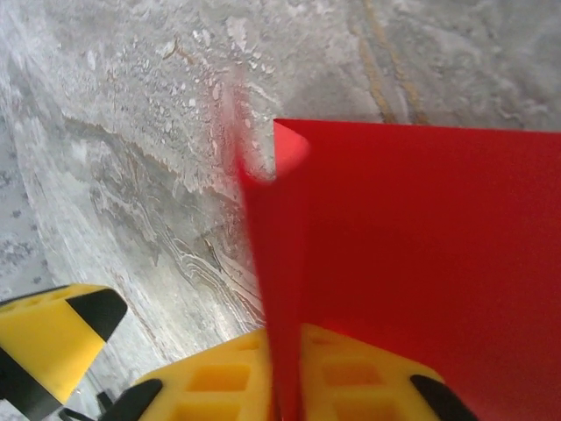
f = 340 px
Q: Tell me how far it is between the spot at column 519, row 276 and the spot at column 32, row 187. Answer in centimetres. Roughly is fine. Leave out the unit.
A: 51
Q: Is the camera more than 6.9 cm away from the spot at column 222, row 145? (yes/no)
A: Yes
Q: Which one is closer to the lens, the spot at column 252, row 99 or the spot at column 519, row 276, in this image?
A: spot at column 519, row 276
